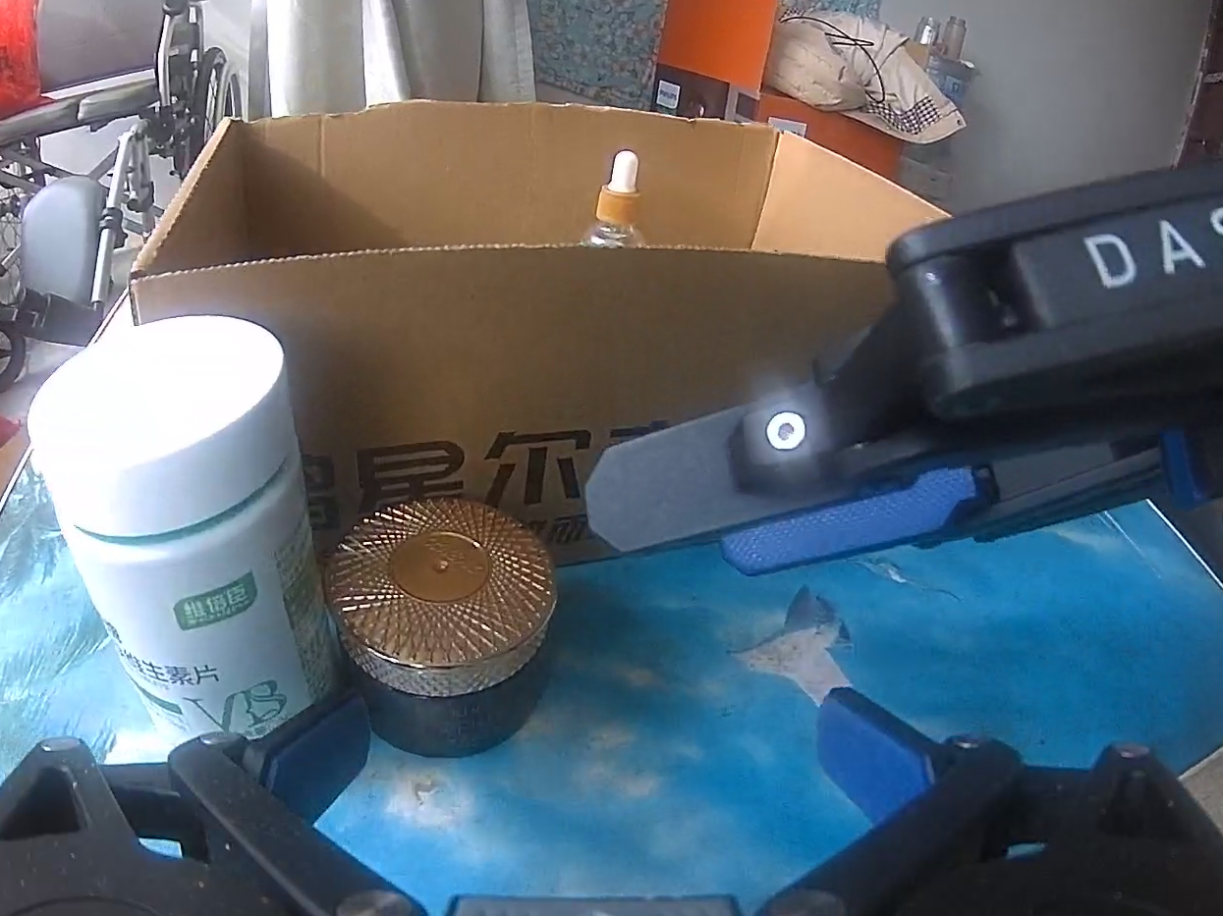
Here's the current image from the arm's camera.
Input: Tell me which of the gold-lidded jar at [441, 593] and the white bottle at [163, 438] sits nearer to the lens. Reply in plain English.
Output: The nearer to the camera, of the gold-lidded jar at [441, 593] and the white bottle at [163, 438], is the white bottle.
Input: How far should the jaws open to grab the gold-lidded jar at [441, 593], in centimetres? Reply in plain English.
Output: The gold-lidded jar at [441, 593] has a width of 5.3 cm.
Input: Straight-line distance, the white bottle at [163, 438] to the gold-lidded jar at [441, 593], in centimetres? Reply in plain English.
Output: The actual distance between the white bottle at [163, 438] and the gold-lidded jar at [441, 593] is close to 8.3 cm.
